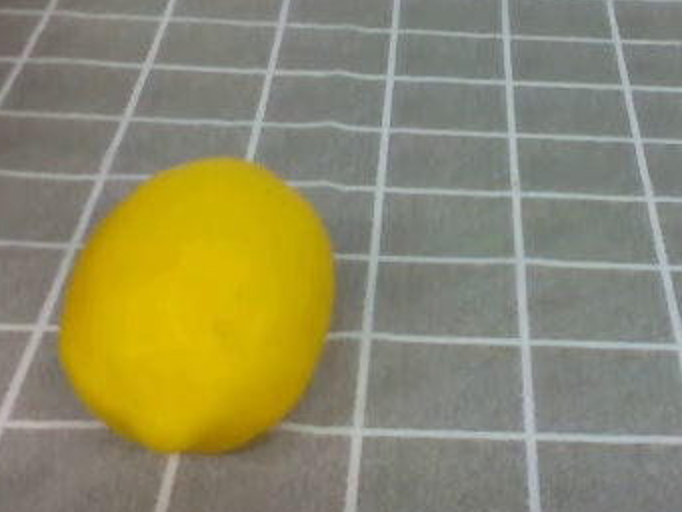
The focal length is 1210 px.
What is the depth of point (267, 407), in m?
0.26
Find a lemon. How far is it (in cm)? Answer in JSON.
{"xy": [199, 303], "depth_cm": 25.5}
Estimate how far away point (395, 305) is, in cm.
30.9
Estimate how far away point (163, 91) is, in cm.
36.6
